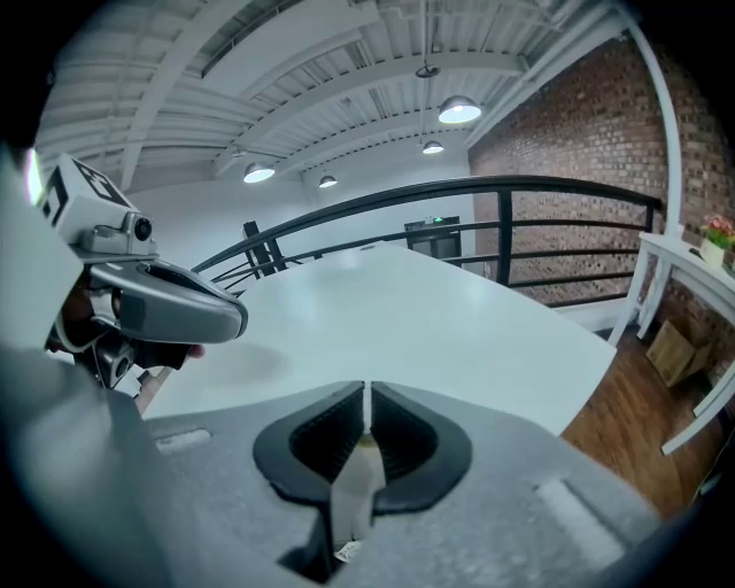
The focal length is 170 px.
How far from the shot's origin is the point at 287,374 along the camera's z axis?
0.574 ft

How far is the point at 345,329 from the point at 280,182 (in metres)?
5.643

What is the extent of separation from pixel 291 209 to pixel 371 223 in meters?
2.535

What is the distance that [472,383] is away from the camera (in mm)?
122

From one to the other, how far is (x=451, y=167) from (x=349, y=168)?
3.073m

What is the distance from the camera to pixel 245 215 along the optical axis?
3.314 meters

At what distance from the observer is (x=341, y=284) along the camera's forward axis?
1.302ft

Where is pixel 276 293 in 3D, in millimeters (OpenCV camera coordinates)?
(-258, -7, 458)

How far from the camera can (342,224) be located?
5582 millimetres

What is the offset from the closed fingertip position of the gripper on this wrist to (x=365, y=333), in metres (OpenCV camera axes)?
(0.004, -0.005, 0.111)

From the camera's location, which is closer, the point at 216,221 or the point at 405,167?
the point at 216,221

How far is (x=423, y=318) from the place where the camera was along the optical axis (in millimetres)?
216

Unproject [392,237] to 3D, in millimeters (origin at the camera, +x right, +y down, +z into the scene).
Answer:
(130, -314, 898)

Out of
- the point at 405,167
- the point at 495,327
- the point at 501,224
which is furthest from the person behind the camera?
the point at 405,167

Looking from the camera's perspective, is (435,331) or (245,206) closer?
(435,331)

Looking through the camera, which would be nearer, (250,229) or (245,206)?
(250,229)

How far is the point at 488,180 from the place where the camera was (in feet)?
2.057

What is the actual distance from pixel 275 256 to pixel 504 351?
1318 mm

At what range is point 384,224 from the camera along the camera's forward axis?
5.390 m

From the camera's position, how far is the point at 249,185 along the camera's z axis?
3.283 metres

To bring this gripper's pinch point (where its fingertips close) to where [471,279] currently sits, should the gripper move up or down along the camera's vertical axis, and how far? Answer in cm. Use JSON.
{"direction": "up", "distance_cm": 8.1}

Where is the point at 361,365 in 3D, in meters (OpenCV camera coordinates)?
(-0.007, 0.071, 0.171)

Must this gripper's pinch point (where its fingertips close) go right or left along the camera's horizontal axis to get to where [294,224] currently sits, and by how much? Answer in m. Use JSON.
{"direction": "left", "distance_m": 0.443}

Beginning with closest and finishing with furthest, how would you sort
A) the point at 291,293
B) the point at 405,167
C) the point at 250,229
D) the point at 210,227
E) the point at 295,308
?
the point at 295,308, the point at 291,293, the point at 250,229, the point at 210,227, the point at 405,167

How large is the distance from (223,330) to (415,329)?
0.187 meters

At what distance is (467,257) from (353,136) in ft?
13.619

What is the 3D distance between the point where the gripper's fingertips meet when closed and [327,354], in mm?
100
